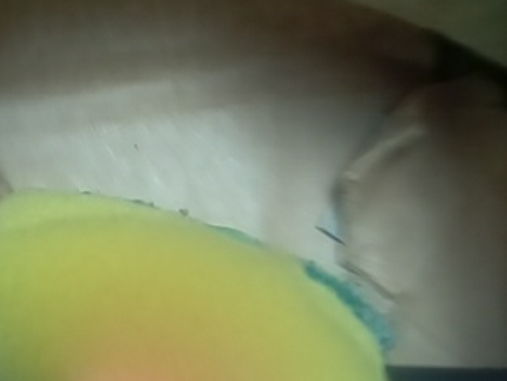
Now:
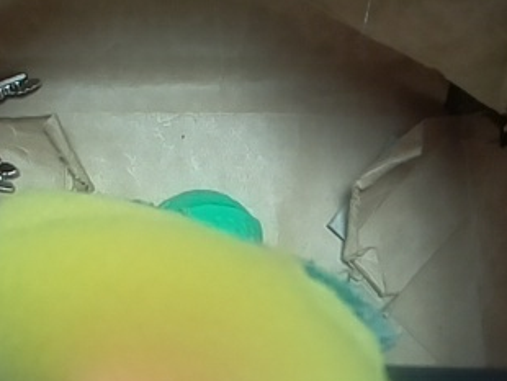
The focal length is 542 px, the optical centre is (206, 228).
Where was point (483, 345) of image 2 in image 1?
[505, 337]
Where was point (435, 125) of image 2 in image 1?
[431, 94]
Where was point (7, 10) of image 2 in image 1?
out of view
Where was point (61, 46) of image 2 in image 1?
out of view
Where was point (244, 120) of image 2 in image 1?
[206, 118]
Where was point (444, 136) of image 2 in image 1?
[436, 107]
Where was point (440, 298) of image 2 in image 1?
[458, 292]
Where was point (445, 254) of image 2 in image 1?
[456, 241]
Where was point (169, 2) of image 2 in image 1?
out of view
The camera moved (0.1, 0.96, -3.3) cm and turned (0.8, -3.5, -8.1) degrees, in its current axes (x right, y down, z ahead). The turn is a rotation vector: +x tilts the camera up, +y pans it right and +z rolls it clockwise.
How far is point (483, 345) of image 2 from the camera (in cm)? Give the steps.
Match in image 1: (505, 337)
Lens distortion: too large to triangulate
Depth by eye ~ 20.8 cm
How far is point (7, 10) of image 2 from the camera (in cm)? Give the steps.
Match in image 1: out of view, so can't triangulate
Depth by eye ~ 18.0 cm
